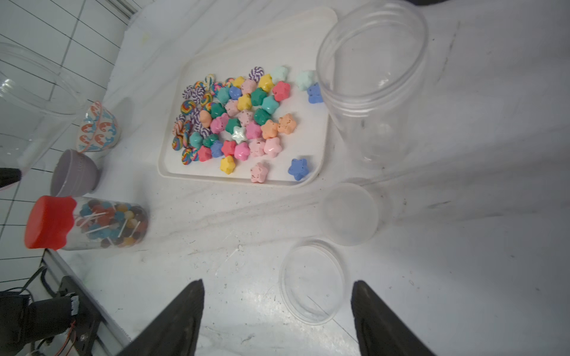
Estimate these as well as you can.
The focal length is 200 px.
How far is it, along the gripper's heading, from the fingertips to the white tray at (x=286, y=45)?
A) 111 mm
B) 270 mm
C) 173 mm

B

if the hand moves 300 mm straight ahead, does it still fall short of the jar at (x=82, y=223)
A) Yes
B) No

B

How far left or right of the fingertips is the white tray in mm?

10 mm to the right

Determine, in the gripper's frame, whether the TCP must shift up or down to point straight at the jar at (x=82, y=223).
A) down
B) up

A

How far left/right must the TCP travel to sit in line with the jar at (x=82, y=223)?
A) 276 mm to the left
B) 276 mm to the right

A

